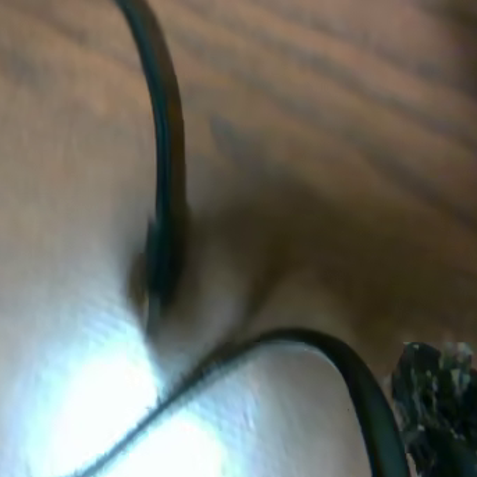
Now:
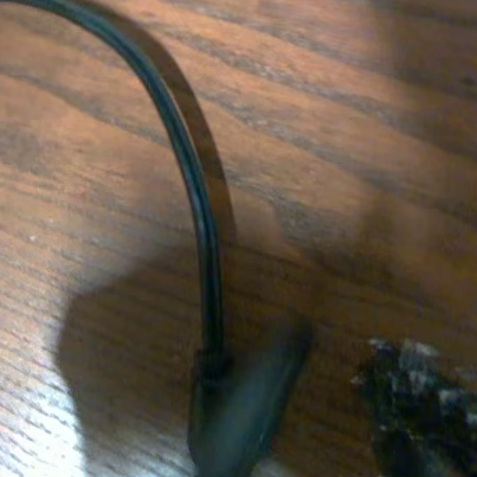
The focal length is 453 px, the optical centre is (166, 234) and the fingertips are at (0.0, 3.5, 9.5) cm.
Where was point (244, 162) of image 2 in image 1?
[196, 89]
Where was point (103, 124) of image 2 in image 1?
[87, 52]
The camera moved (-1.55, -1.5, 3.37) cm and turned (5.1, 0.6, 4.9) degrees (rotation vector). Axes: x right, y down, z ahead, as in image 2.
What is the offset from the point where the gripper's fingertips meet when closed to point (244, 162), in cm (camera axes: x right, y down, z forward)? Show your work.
In image 1: (196, 89)
Lens distortion: small
Without the rotation = (196, 89) rotated by (-5.1, -0.6, -4.9) degrees = (180, 131)
Disparity in x = 180 - 244 = -64 px
Pixels from centre = 180 - 166 = 14 px
Depth = (focal length * move right - pixels from centre * move ahead) / disparity = (453 * (-1.55) - 14 * 3.37) / (-64) = (-702.15 - 47.18) / (-64) = -749.33 / (-64) = 11.7 cm
Right of the camera = (x - centre x) * depth / focal length = (244 - 166) * 11.7 / 453 = 2.0 cm
Down from the camera = (y - centre y) * depth / focal length = (162 - 234) * 11.7 / 453 = -1.9 cm
Offset = (right, down, depth) - fingertips = (2.0, -1.9, 11.7) - (0.0, 3.5, 9.5) = (2.0, -5.4, 2.2) cm
If I closed now, would that point be between the fingertips? no
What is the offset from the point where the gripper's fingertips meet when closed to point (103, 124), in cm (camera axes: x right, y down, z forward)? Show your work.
In image 1: (87, 52)
Lens distortion: small
Without the rotation = (87, 52) rotated by (-5.1, -0.6, -4.9) degrees = (71, 104)
Disparity in x = 71 - 103 = -32 px
Pixels from centre = 71 - 166 = -95 px
Depth = (focal length * move right - pixels from centre * move ahead) / disparity = (453 * (-1.55) - (-95) * 3.37) / (-32) = (-702.15 - (-320.15)) / (-32) = -382 / (-32) = 11.9 cm
Right of the camera = (x - centre x) * depth / focal length = (103 - 166) * 11.9 / 453 = -1.7 cm
Down from the camera = (y - centre y) * depth / focal length = (124 - 234) * 11.9 / 453 = -2.9 cm
Offset = (right, down, depth) - fingertips = (-1.7, -2.9, 11.9) - (0.0, 3.5, 9.5) = (-1.7, -6.4, 2.4) cm
If I closed now, would that point be between the fingertips? no
